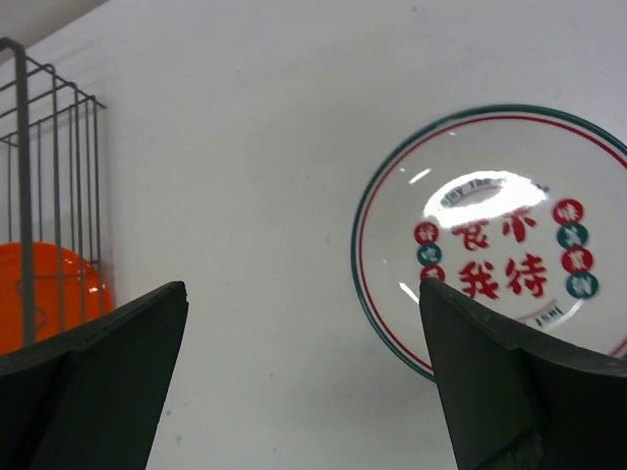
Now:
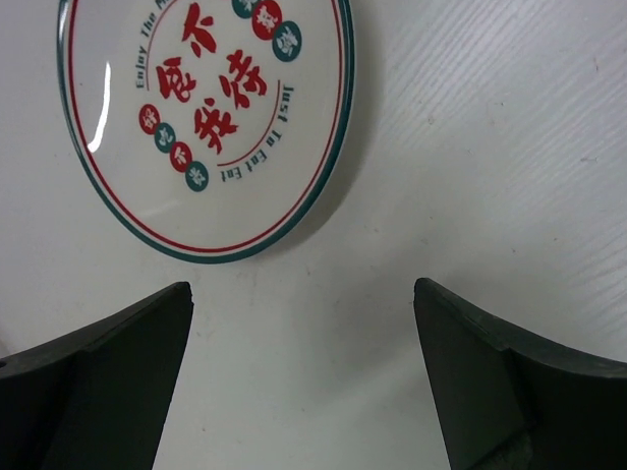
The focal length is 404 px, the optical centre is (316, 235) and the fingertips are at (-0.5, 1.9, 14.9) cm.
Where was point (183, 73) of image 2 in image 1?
[482, 233]
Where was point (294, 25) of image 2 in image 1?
[595, 282]
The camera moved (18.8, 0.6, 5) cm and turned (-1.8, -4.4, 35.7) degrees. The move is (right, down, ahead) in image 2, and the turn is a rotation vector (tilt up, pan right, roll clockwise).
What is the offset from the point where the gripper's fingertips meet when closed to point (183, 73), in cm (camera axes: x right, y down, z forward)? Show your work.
Same point in image 1: (482, 233)
Lens distortion: small
Corrected for the turn = (482, 233) rotated by (1.8, 4.4, -35.7) degrees = (480, 111)
Shift in x = 480 − 183 = 297 px
Pixels from centre = 480 − 316 = 164 px
Depth = (focal length × move right − pixels from centre × move ahead) / shift = (404 × 18.8 − 164 × 5) / 297 = (7595.2 − 820) / 297 = 6775.2 / 297 = 22.8 cm
Right of the camera ≈ -7.6 cm
Down from the camera ≈ -9.3 cm
Offset = (right, down, depth) − fingertips = (-7.6, -9.3, 22.8) − (-0.5, 1.9, 14.9) = (-7.1, -11.2, 7.9) cm
Between the fingers? no
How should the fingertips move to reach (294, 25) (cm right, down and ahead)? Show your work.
Same point in image 1: (595, 282)
Lens distortion: small
Corrected for the turn = (595, 282) rotated by (1.8, 4.4, -35.7) degrees = (612, 81)
Shift in x = 612 − 294 = 318 px
Pixels from centre = 612 − 316 = 296 px
Depth = (focal length × move right − pixels from centre × move ahead) / shift = (404 × 18.8 − 296 × 5) / 318 = (7595.2 − 1480) / 318 = 6115.2 / 318 = 19.2 cm
Right of the camera = (x − centre x) × depth / focal length = (294 − 316) × 19.2 / 404 = -1.0 cm
Down from the camera = (y − centre y) × depth / focal length = (25 − 235) × 19.2 / 404 = -10.0 cm
Offset = (right, down, depth) − fingertips = (-1.0, -10.0, 19.2) − (-0.5, 1.9, 14.9) = (-0.5, -11.9, 4.3) cm
Between the fingers? no
